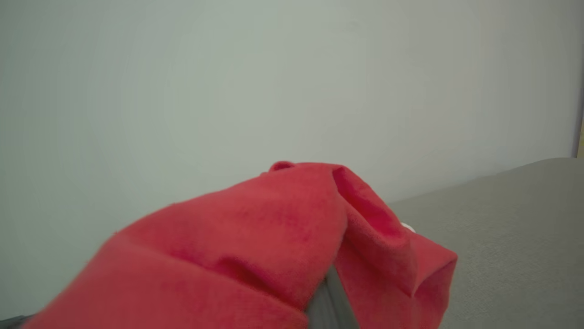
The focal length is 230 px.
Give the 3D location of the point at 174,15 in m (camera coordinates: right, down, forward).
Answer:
(-0.287, -0.423, 0.543)

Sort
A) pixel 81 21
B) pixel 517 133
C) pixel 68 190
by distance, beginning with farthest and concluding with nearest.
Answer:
pixel 517 133, pixel 68 190, pixel 81 21

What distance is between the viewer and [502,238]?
376 millimetres

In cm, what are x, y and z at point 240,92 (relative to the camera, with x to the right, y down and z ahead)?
(-13.4, -25.2, 61.2)

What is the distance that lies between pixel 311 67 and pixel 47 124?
725 mm

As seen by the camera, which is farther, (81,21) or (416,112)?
(416,112)

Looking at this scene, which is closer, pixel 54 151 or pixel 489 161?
pixel 54 151

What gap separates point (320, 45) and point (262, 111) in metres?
0.244

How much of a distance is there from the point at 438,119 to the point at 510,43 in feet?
1.183

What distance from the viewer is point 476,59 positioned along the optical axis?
67.9cm

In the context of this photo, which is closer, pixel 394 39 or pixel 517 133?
pixel 394 39

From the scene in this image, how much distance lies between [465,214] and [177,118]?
74.9cm

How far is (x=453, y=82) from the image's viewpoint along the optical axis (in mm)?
687

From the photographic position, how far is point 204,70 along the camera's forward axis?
1.921 ft

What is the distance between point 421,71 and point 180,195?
82.4 centimetres

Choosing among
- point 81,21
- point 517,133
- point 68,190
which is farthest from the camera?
point 517,133

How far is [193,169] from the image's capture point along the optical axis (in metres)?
0.644

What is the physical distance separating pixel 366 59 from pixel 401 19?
0.152 metres

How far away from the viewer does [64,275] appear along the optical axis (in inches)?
25.93

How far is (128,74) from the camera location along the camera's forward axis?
22.10 inches

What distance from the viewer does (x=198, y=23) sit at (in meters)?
0.556

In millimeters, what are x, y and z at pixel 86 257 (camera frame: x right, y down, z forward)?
(-619, 227, 656)

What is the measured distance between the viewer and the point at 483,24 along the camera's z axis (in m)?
0.654
